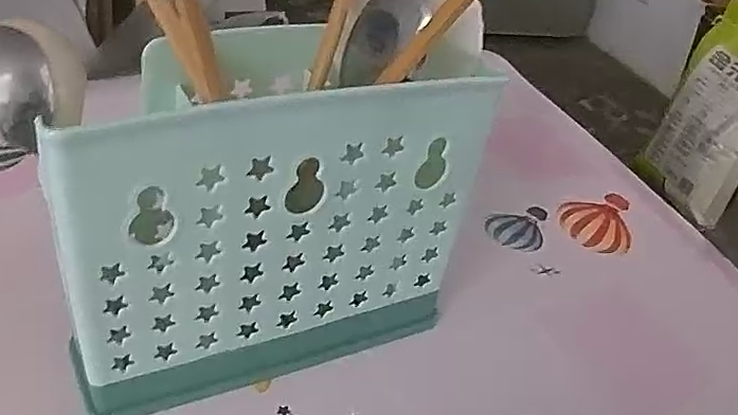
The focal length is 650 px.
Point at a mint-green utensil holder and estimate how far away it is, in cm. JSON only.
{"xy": [254, 237], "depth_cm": 24.7}
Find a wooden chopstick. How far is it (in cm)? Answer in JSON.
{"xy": [407, 65], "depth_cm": 22.4}
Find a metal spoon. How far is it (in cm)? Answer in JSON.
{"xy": [395, 12], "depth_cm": 24.0}
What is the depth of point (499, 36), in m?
2.05
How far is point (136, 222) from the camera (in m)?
0.21
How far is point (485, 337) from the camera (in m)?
0.34
